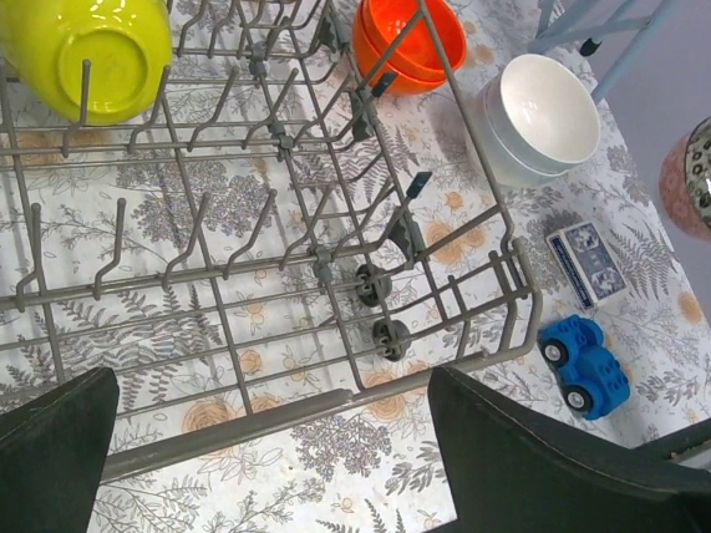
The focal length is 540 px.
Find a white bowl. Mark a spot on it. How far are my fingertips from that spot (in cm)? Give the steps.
Where the fingertips would meet: at (276, 372), depth ≈ 14.9 cm
White bowl: at (543, 117), depth ≈ 50.9 cm
Forward = object depth - fingertip depth = 50.9 - 14.9 = 36.0 cm
Right of the fingertips ≈ 25.1 cm
Down from the fingertips ≈ -19.8 cm
Total distance = sqrt(forward^2 + right^2 + down^2) = sqrt(36.0^2 + 25.1^2 + (-19.8)^2) = 48.1 cm
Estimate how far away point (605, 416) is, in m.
0.499
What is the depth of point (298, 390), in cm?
40.8
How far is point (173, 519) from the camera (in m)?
0.345
